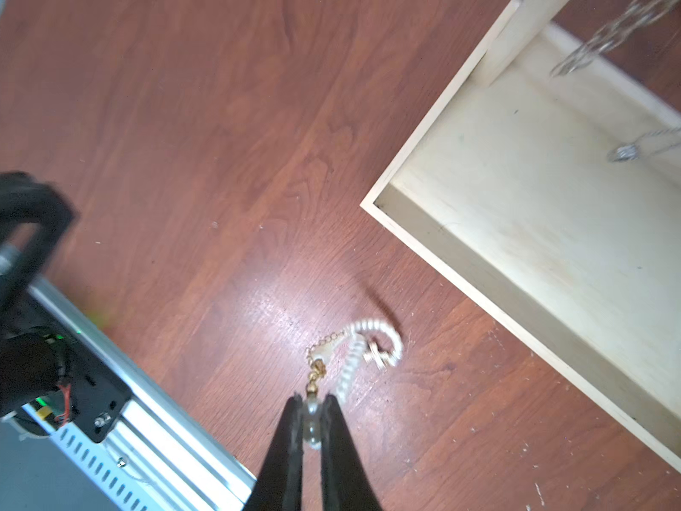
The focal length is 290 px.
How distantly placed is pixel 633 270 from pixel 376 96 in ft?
0.750

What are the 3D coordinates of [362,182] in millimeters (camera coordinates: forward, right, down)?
(243, 17, -58)

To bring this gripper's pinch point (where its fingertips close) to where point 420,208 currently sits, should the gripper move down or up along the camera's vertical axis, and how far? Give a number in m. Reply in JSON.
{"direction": "up", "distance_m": 0.085}

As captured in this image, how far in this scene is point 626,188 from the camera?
0.228m

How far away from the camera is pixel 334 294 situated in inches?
10.06

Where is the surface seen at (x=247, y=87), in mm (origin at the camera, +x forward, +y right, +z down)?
(241, -82, -136)

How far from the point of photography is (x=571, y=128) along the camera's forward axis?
0.224m

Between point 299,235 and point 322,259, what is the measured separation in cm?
2.9

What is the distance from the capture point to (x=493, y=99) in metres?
0.225

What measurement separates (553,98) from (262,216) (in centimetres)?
23.8

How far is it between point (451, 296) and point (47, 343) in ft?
1.279

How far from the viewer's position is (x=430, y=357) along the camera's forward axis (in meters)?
0.256

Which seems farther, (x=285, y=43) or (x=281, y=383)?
(x=281, y=383)

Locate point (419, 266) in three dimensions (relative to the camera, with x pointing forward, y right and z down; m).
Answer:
(0.247, 0.064, 0.008)

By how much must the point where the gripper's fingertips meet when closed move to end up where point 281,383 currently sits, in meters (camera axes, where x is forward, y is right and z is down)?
(0.174, -0.049, 0.064)

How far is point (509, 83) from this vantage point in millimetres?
223

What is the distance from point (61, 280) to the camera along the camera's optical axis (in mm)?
275

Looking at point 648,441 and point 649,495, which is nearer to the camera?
point 648,441

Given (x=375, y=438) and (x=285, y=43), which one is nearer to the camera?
(x=285, y=43)

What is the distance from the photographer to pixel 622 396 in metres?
0.243

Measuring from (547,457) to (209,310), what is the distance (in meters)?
0.318

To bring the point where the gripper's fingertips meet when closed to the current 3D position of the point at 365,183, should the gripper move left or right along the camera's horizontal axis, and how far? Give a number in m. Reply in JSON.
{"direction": "right", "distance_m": 0.029}

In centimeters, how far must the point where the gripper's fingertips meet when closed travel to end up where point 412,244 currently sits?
14.3

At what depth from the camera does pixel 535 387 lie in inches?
9.99

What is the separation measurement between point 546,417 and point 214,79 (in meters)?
0.389
